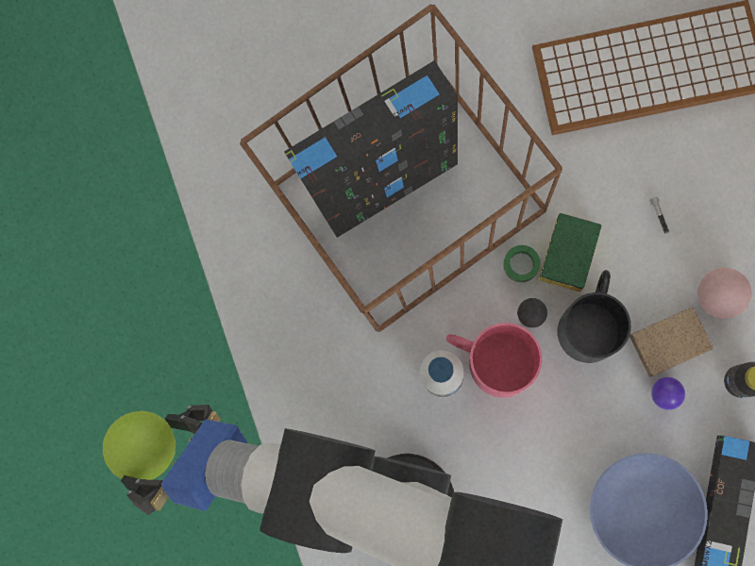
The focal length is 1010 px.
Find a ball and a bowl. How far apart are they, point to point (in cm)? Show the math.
Ball: pixel (724, 292), depth ≈ 127.5 cm
Bowl: pixel (648, 510), depth ≈ 130.2 cm
Difference in the image plane ≈ 29.6 cm
Depth difference = 130.2 − 127.5 = 2.7 cm
Distance = √(difference in the image plane² + depth difference²) = √(29.6² + 2.7²) = 29.7 cm
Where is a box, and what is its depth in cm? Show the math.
Location: (380, 149)
Opposite edges: (310, 194), (456, 105)
Apparent span = √((456 − 310)² + (194 − 105)²) = 171 px
Real span ≈ 19.4 cm
Distance from the camera = focal length × real span / apparent span = 1010 × 19.4 / 171 = 114.6 cm
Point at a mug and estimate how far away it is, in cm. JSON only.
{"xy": [502, 358], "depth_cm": 134.6}
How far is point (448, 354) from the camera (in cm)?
123.0
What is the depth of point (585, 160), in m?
1.38
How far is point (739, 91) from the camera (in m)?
1.36
